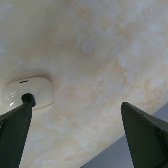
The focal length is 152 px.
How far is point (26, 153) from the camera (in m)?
0.241
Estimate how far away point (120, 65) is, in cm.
19.6
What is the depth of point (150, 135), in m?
0.089
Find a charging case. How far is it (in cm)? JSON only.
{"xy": [36, 90], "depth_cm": 16.7}
